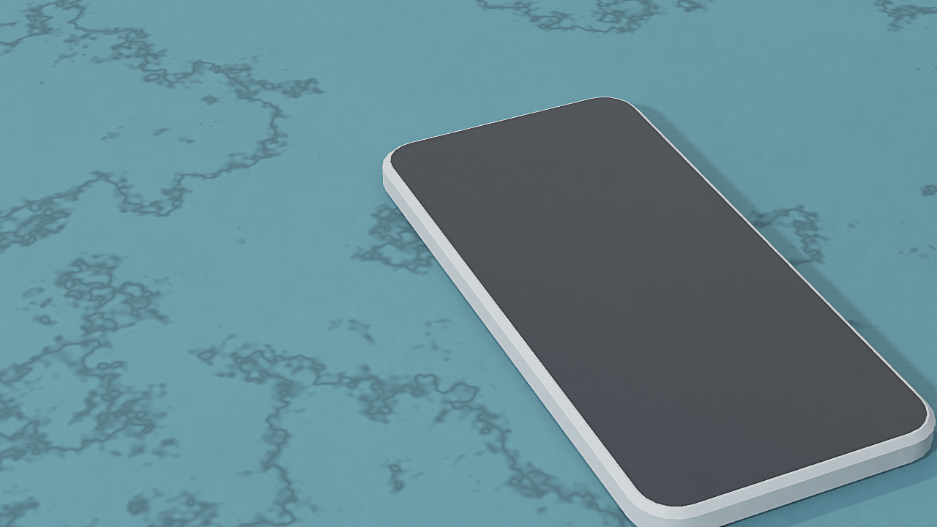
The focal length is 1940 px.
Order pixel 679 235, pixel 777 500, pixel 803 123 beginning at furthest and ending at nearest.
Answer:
pixel 803 123 → pixel 679 235 → pixel 777 500

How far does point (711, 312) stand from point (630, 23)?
146 mm

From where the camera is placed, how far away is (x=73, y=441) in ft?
1.352

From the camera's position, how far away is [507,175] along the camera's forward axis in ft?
1.569

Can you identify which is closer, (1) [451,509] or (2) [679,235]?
(1) [451,509]

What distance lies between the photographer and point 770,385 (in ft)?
1.356

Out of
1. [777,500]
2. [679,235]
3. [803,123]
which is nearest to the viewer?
[777,500]

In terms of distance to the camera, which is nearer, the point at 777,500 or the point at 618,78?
the point at 777,500

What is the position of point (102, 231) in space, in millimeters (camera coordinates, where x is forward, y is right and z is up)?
(474, -90, 8)

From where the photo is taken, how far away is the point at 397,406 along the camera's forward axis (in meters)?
0.421

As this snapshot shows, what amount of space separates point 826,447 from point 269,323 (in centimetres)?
13.0

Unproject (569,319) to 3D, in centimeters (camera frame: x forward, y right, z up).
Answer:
(43.2, 2.3, -1.2)

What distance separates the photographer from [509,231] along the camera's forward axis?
45.9cm

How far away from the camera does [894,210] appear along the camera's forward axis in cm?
48.0

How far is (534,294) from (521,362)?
21 mm

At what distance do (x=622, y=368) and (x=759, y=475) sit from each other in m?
0.042

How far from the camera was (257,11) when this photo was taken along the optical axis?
56.2cm

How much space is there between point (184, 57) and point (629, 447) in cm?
20.5

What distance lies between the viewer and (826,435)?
1.314ft

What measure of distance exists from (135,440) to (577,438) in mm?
94

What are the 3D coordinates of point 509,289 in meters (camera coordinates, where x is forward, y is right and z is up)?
(0.441, 0.009, -0.006)

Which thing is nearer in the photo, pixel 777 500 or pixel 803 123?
pixel 777 500

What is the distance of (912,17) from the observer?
558 mm
